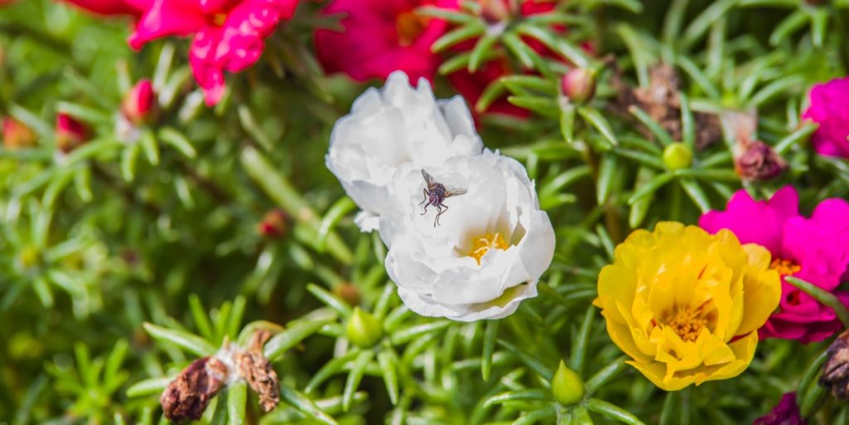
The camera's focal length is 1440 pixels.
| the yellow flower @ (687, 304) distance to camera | 0.31 meters. |
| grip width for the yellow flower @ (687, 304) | 0.04 meters. |
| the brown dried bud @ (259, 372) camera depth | 0.31 meters. |
